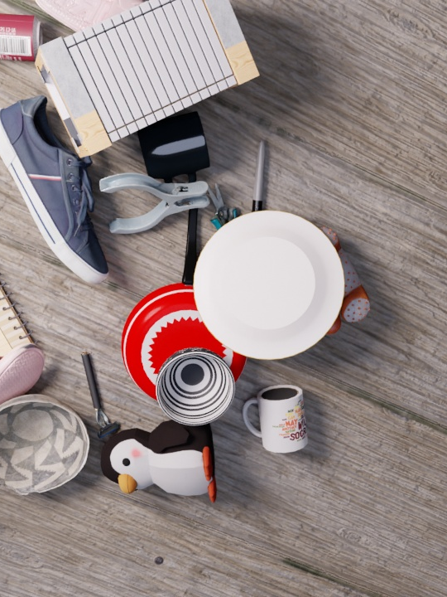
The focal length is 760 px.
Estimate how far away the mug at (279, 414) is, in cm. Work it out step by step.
Opposite edges: (275, 385), (275, 453)
Physical size: about 11.3 cm
Apparent size = 453 - 385 = 68 px
Distance from the camera = focal length * physical size / apparent size = 760 * 11.3 / 68 = 126.3 cm
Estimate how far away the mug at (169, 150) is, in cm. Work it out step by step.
Opposite edges: (176, 115), (193, 180)
Physical size: about 10.3 cm
Apparent size = sqrt((193 - 176)^2 + (180 - 115)^2) = 67 px
Distance from the camera = focal length * physical size / apparent size = 760 * 10.3 / 67 = 116.8 cm
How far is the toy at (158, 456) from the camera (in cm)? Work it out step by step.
Opposite edges: (101, 452), (215, 464)
Physical size: about 18.7 cm
Apparent size = sqrt((215 - 101)^2 + (464 - 452)^2) = 115 px
Distance from the camera = focal length * physical size / apparent size = 760 * 18.7 / 115 = 123.6 cm
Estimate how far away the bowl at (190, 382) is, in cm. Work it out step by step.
Opposite edges: (155, 387), (235, 387)
Physical size: about 12.4 cm
Apparent size = 235 - 155 = 80 px
Distance from the camera = focal length * physical size / apparent size = 760 * 12.4 / 80 = 117.8 cm
